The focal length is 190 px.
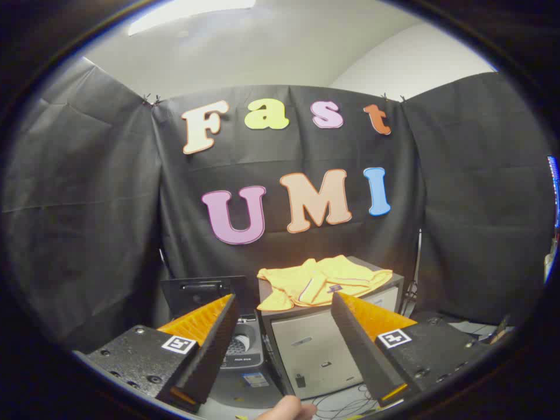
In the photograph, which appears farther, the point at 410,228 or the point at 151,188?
the point at 410,228

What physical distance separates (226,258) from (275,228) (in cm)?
26.4

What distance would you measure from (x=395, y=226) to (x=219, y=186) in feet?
3.06

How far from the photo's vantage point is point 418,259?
1008 mm

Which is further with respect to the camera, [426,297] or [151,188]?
[426,297]

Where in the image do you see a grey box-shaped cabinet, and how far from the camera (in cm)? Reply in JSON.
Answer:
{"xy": [317, 344], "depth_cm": 34.6}

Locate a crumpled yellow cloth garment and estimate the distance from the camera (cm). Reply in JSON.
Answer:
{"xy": [324, 281], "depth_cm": 40.0}

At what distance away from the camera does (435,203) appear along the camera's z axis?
2.890 feet

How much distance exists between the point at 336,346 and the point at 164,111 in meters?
1.30

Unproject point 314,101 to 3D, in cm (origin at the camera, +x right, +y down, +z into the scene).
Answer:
(17.8, -68.3, 87.2)

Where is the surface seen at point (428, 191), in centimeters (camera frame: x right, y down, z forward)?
(92.3, -14.9, 92.8)

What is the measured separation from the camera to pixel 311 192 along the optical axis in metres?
0.84

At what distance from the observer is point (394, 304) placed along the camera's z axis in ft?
1.18

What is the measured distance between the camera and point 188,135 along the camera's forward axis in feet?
2.47

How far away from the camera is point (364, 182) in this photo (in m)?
0.90

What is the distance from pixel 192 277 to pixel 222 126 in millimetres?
804

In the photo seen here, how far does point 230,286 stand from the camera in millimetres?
563

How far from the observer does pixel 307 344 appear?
343 mm
